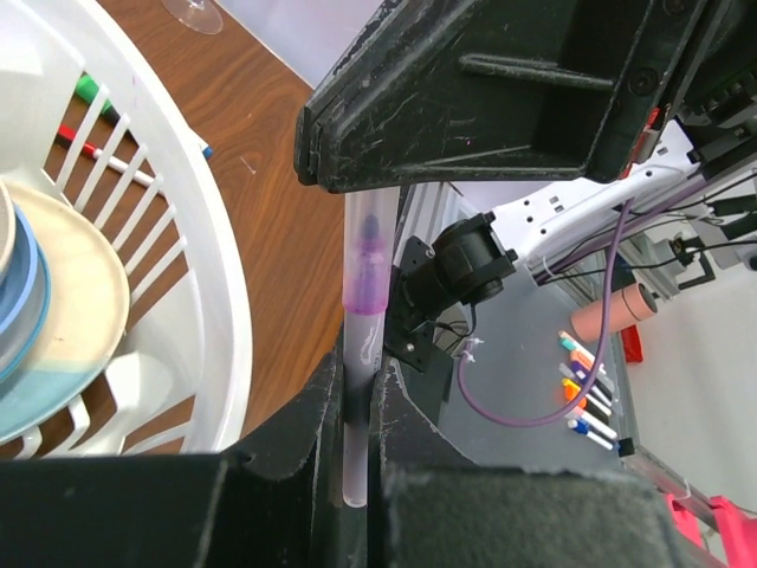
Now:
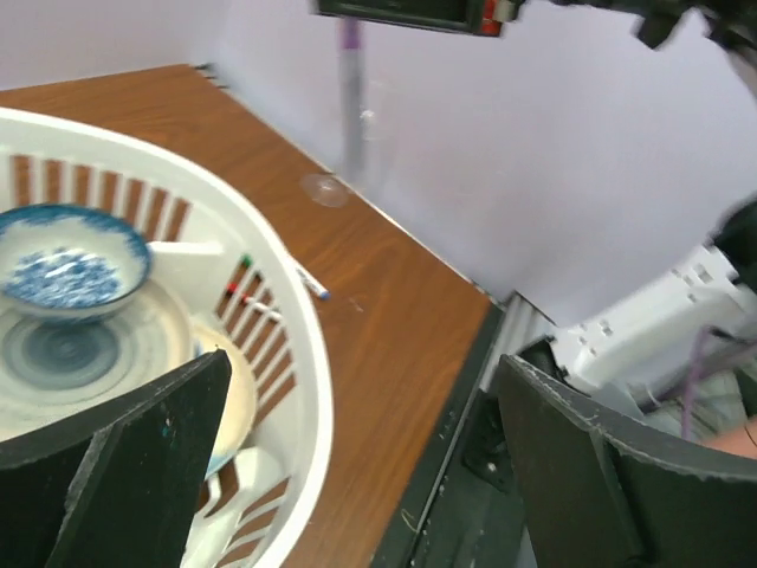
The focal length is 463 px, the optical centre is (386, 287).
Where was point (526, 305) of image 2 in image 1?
hidden
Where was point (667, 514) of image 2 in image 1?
on the gripper
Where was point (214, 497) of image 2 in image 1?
[81, 426]
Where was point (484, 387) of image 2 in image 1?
[397, 263]
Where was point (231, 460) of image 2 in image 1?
[100, 374]
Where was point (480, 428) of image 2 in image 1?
[396, 308]
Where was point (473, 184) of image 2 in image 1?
hidden
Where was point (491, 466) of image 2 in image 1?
[410, 347]
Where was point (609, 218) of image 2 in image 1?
hidden
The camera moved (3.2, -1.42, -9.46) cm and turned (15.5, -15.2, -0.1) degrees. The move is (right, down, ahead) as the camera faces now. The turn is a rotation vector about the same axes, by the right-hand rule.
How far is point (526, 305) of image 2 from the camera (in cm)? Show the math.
Match in image 1: hidden, so can't triangulate
Depth by eye ≈ 86.4 cm
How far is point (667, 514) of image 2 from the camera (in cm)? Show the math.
Match in image 1: it moves with the camera, so can't triangulate
Depth by eye ≈ 6.0 cm
